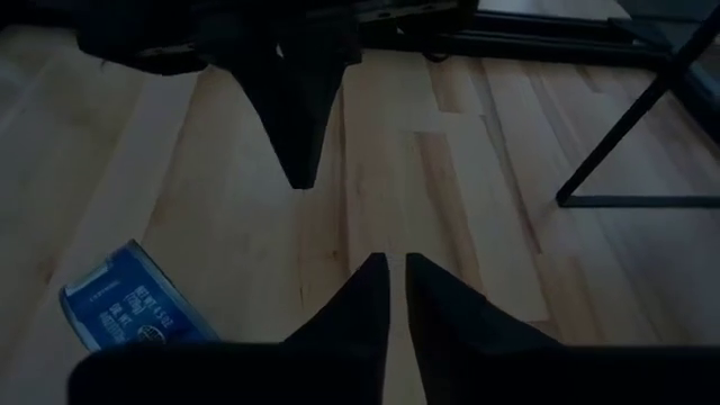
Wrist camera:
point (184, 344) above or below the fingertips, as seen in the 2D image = below
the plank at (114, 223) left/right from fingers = 0.18 metres to the left
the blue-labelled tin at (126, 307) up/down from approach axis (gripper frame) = 0.03 metres down
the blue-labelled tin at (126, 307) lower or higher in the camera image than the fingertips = lower
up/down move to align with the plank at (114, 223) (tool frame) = 0.04 metres down
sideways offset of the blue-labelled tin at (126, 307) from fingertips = 0.10 metres to the left
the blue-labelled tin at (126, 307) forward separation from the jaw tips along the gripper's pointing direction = 0.02 metres
